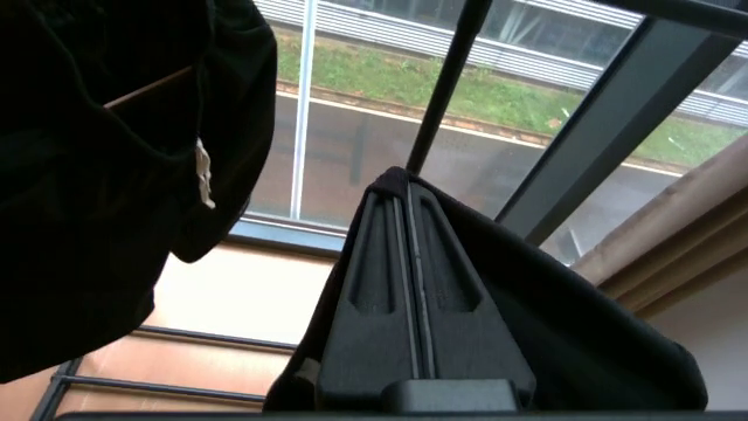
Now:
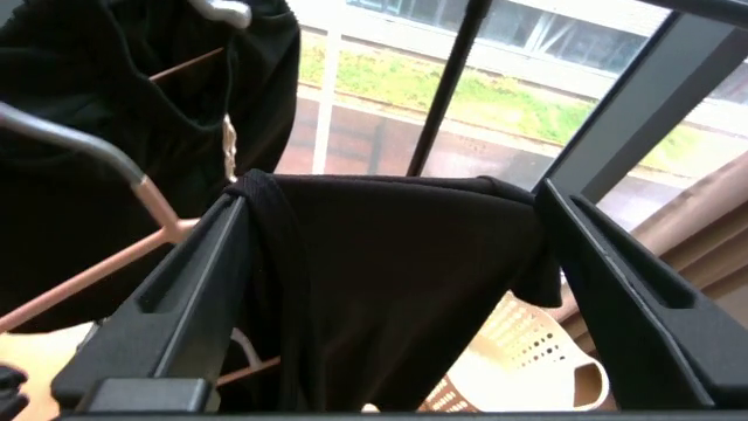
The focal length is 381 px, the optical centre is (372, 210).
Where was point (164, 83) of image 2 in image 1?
[124, 109]
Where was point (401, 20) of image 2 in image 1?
[375, 14]
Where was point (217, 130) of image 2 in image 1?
[189, 157]
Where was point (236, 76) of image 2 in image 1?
[208, 92]
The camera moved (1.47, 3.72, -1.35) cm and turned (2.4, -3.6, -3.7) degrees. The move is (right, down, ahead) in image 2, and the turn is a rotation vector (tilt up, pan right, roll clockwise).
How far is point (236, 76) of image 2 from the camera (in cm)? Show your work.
In image 1: (208, 92)
Lens distortion: small
With the camera's turn undone = (208, 92) rotated by (-2.4, 3.6, 3.7) degrees = (245, 103)
Parallax in y = 103 - 76 = 27 px
Pixels from centre = 103 - 210 = -107 px
Depth = (focal length · move down - pixels from centre · move ahead) / parallax = (381 · 3.72 - (-107) · (-1.35)) / 27 = (1417.32 - 144.45) / 27 = 1272.87 / 27 = 47.1 cm
